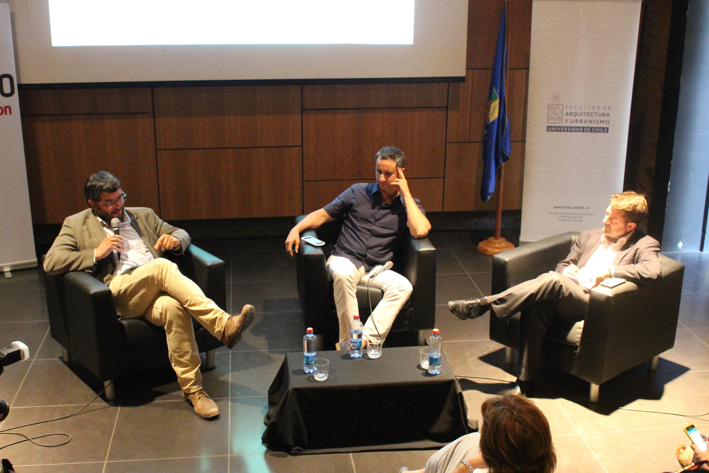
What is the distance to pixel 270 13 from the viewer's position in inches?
221

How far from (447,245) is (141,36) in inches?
118

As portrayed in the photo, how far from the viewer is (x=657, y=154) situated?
593cm

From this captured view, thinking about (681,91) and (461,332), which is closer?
(461,332)

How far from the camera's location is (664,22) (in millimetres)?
5752

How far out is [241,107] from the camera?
5849 mm

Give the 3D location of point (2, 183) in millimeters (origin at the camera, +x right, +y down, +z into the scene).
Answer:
(-2619, -397, 5276)

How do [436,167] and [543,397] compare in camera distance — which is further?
[436,167]

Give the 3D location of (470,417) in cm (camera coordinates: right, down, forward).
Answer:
(57, 89, 349)

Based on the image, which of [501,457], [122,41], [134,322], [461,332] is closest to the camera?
[501,457]

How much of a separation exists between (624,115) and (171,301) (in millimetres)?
4049

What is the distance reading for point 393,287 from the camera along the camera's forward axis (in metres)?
3.95

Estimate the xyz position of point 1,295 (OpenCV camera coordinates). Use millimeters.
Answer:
(-2480, 414, 4983)

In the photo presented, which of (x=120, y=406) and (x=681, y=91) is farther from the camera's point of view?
(x=681, y=91)

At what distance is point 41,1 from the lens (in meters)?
5.32

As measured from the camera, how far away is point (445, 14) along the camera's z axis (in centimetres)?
573

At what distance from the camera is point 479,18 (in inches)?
230

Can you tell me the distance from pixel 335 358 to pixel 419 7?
11.1 feet

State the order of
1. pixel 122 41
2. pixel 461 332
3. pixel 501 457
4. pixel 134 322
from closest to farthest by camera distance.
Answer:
pixel 501 457 → pixel 134 322 → pixel 461 332 → pixel 122 41

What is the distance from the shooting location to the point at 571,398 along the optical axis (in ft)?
12.1

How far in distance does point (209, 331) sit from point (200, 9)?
9.75 feet

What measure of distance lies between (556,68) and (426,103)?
1074 mm

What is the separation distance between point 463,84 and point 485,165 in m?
0.71
